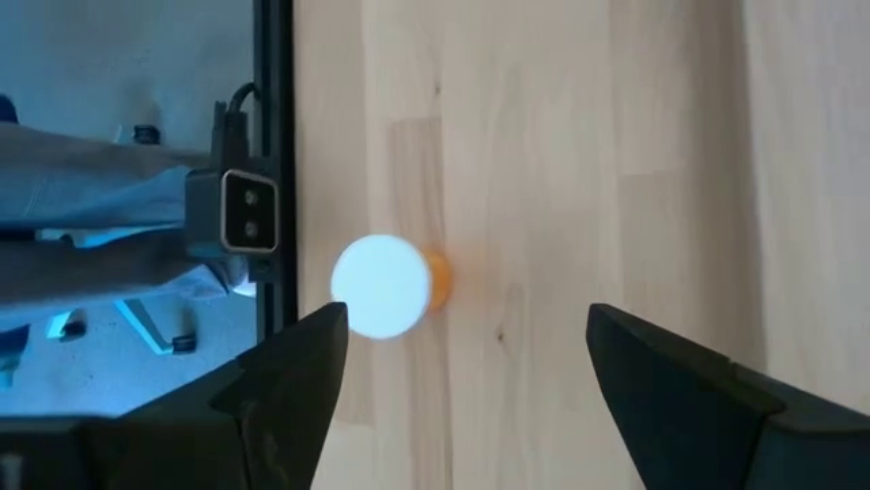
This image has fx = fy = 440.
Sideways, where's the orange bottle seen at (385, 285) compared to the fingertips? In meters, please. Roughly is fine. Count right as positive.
-0.03
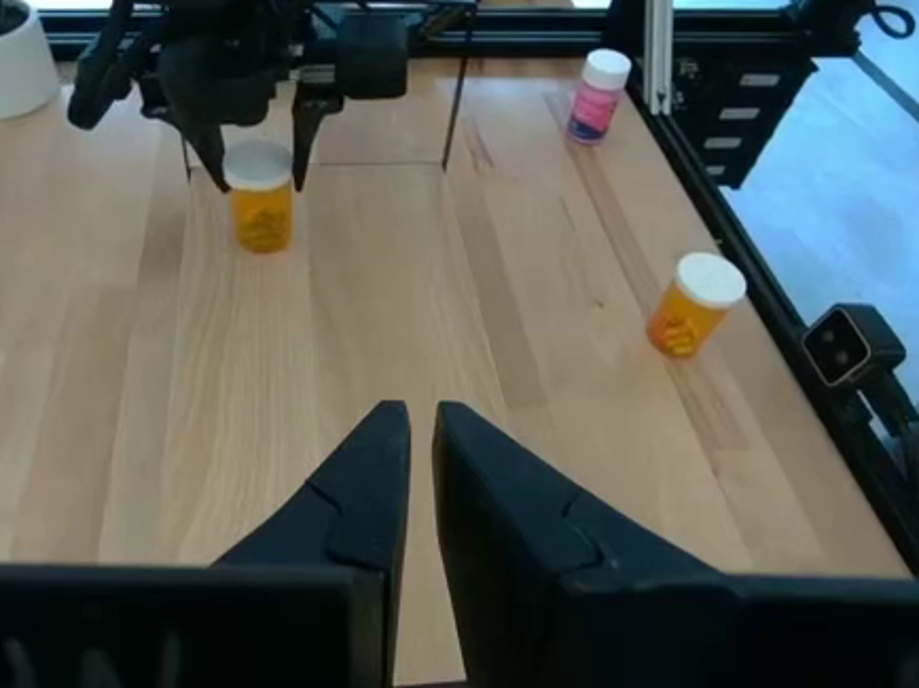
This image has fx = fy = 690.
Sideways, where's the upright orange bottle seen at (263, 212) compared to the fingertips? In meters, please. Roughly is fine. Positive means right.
-0.07
